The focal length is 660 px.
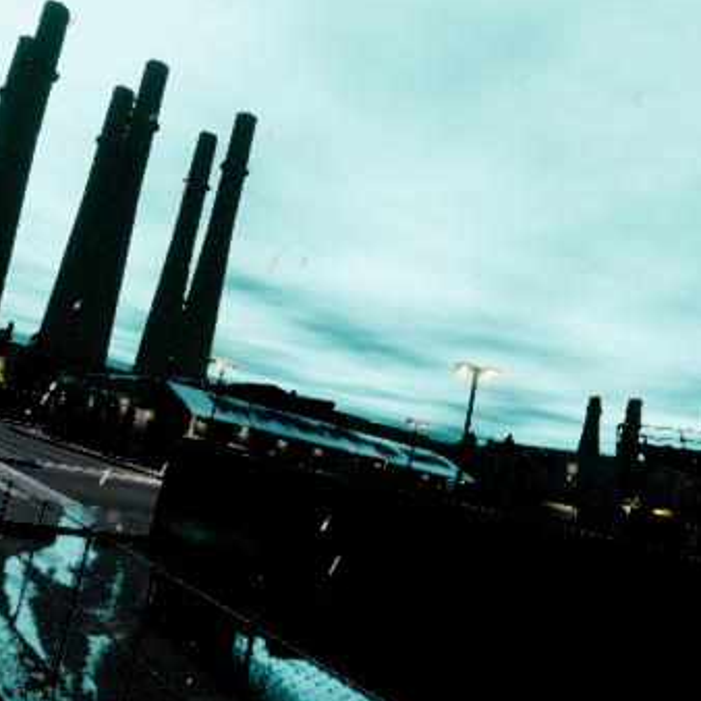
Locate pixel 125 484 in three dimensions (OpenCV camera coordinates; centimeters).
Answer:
(-1465, 867, 4089)

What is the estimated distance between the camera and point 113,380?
225ft

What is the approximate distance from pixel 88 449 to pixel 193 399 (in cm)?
1714

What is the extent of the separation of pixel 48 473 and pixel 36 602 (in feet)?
89.0

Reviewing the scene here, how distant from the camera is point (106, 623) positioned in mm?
13018

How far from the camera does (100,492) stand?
3341 cm

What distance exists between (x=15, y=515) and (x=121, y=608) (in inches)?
310

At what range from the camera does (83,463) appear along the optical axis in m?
49.9

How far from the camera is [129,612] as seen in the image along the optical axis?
1412 centimetres

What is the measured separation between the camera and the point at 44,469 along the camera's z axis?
38545 millimetres

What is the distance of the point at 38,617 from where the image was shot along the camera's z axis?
11.4 meters

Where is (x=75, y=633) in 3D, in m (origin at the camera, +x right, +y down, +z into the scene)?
(-5.02, 5.13, 11.39)

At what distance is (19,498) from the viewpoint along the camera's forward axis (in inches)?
922

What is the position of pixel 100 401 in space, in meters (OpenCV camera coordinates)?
(-27.65, 5.74, 69.47)

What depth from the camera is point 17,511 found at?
20.7 metres
